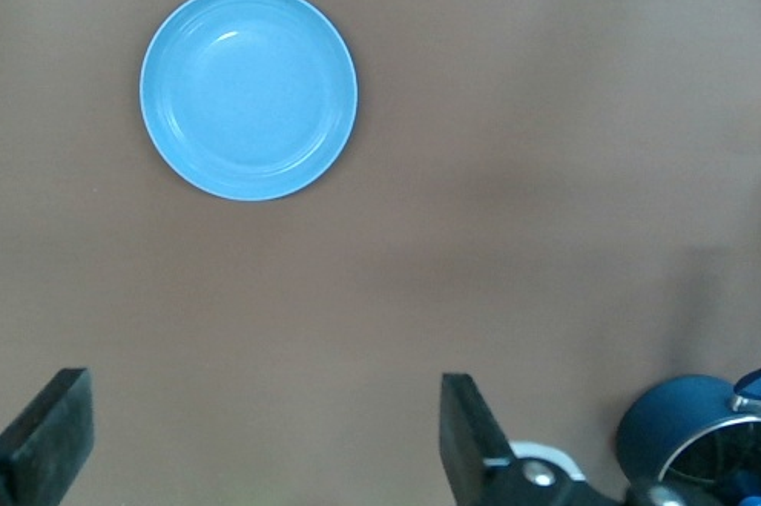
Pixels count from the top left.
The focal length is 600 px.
To aim the arm at the blue plate at (247, 80), jog it 4.4 centimetres left and 9.8 centimetres up.
In the gripper's forward direction, the gap from the tips to the blue plate at (247, 80) measures 40.8 centimetres.
